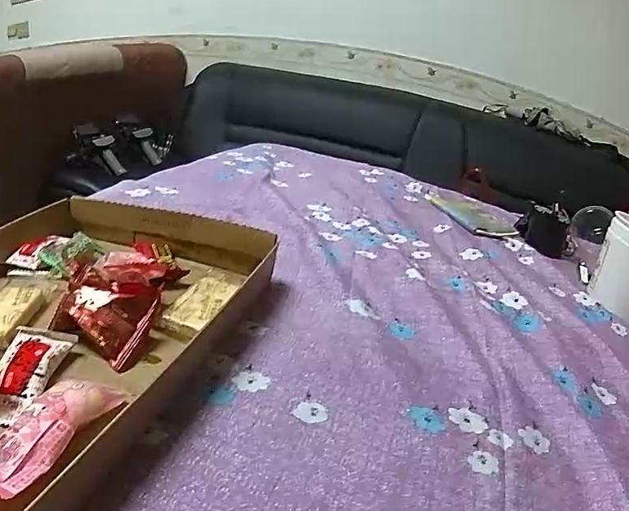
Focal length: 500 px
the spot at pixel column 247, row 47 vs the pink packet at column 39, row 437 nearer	the pink packet at column 39, row 437
